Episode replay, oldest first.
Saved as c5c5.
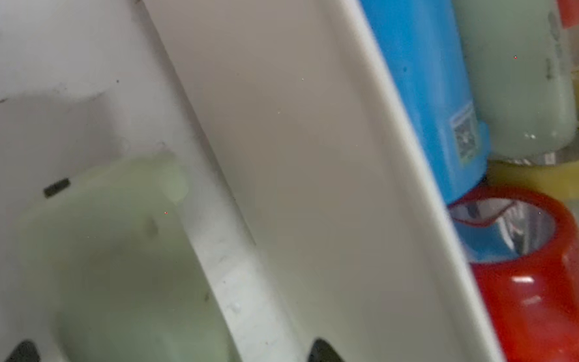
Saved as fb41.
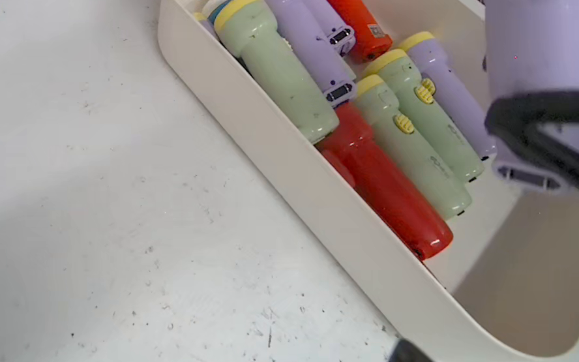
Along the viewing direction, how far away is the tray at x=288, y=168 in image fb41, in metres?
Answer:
0.329 m
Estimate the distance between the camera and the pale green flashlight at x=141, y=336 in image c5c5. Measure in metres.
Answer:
0.088 m
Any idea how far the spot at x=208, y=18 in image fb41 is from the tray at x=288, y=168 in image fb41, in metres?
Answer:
0.145 m
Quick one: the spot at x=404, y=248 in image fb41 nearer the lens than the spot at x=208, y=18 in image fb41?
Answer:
Yes
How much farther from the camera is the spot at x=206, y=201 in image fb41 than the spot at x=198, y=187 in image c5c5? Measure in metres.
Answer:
0.205 m
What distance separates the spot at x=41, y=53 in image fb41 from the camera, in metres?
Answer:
0.328 m
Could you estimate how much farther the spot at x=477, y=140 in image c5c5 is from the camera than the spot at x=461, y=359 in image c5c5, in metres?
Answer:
0.072 m
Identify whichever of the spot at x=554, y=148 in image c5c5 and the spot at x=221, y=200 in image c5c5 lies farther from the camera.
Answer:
The spot at x=554, y=148 in image c5c5
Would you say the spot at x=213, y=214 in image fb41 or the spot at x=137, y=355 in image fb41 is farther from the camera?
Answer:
The spot at x=213, y=214 in image fb41
